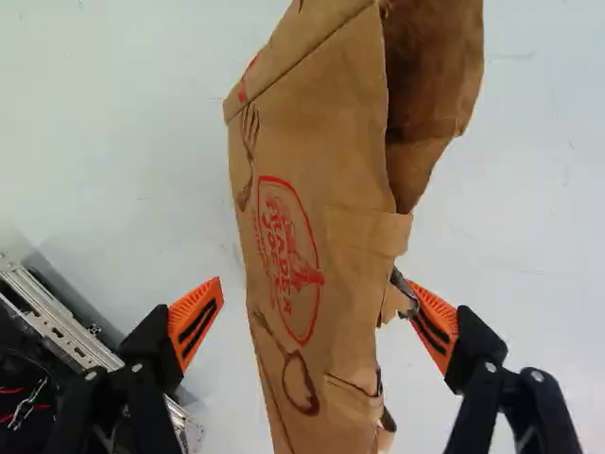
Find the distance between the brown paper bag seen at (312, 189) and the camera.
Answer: 13.5 cm.
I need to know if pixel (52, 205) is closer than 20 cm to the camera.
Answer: No.
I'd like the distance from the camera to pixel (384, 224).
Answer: 9.8 cm.
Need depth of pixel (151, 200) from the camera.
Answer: 40.8 cm.
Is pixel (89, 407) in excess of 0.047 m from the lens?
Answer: Yes.
